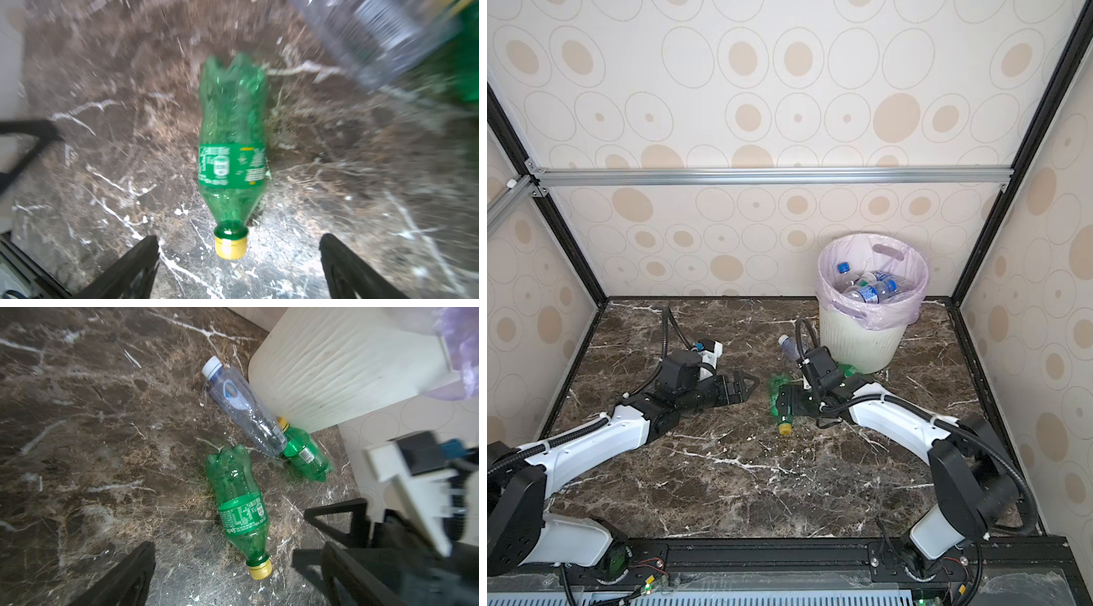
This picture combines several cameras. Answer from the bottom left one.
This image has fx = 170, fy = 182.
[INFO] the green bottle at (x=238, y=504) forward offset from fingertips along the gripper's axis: 9.2 cm
